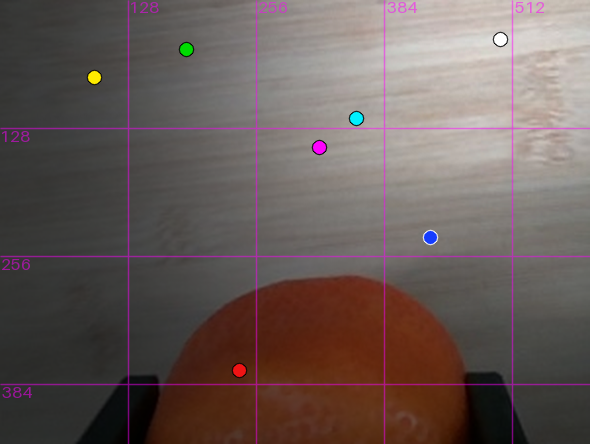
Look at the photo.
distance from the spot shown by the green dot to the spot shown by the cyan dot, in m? ~0.058 metres
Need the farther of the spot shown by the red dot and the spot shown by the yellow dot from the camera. the spot shown by the yellow dot
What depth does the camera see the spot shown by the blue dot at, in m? ~0.248 metres
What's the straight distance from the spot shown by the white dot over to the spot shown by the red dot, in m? ~0.144 metres
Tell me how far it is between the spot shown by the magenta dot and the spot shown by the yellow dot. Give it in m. ~0.075 metres
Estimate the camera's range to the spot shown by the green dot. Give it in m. ~0.239 metres
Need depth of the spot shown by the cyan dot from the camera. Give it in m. ~0.239 metres
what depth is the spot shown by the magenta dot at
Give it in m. ~0.243 metres
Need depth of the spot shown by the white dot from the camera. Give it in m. ~0.228 metres
